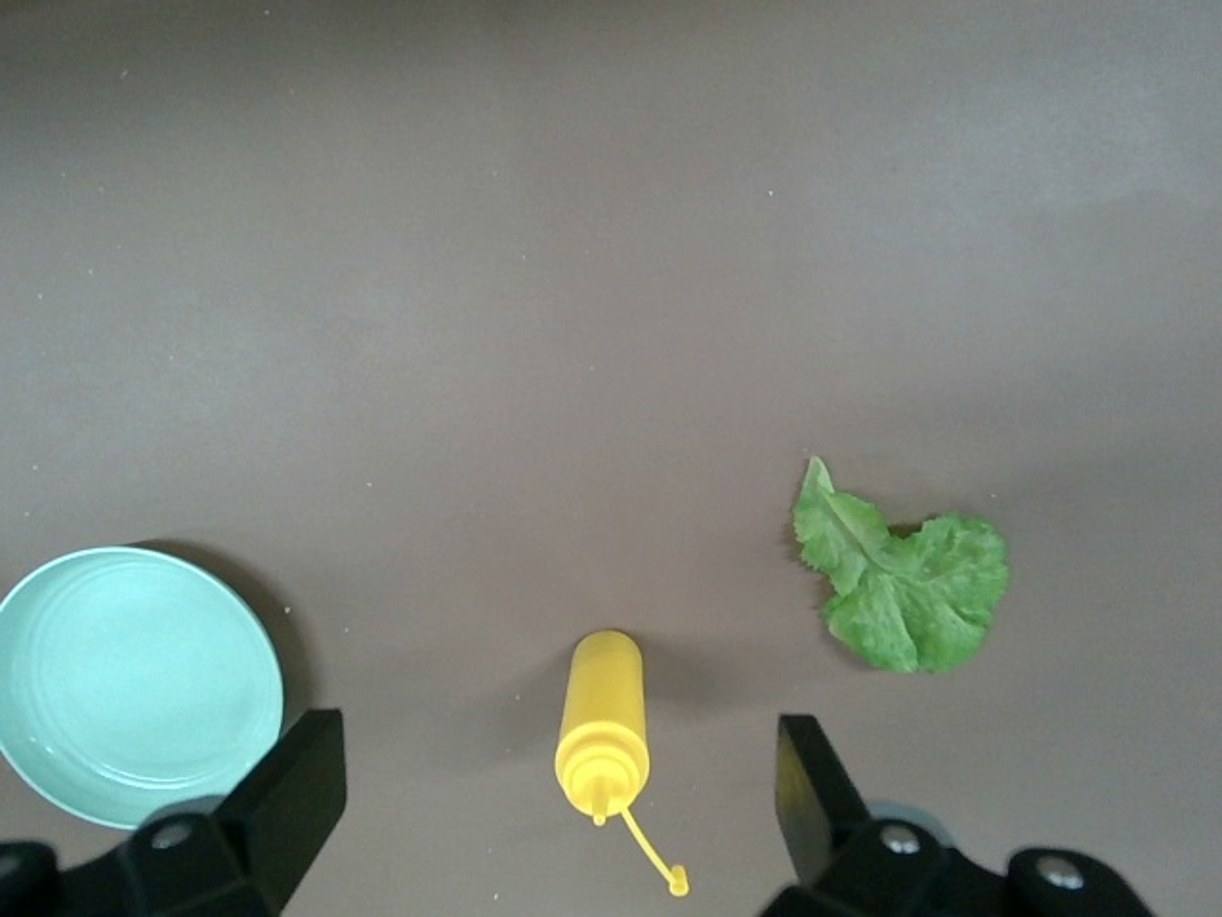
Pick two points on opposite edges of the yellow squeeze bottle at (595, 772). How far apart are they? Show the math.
True span ≈ 4.5 cm
Opposite edges: (559, 780), (647, 762)
Span in pixels = √((647 − 559)² + (780 − 762)²) = 90 px
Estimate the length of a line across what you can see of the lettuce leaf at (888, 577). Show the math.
True span ≈ 13.7 cm
Opposite edges: (802, 545), (991, 616)
Span in pixels = √((991 − 802)² + (616 − 545)²) = 202 px
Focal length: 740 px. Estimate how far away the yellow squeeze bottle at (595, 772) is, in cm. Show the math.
Depth = focal length × true span ÷ span in pixels = 740 × 4.5 ÷ 90 = 37.0 cm
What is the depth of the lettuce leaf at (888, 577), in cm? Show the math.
Depth = focal length × true span ÷ span in pixels = 740 × 13.7 ÷ 202 = 50.2 cm
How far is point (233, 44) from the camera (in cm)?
45.0
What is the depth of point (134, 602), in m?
0.50
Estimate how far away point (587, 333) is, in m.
0.47
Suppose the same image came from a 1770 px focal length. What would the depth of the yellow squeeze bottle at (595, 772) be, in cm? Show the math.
Depth = focal length × true span ÷ span in pixels = 1770 × 4.5 ÷ 90 = 88.5 cm
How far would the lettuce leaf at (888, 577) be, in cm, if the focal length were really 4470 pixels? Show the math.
Depth = focal length × true span ÷ span in pixels = 4470 × 13.7 ÷ 202 = 303.2 cm
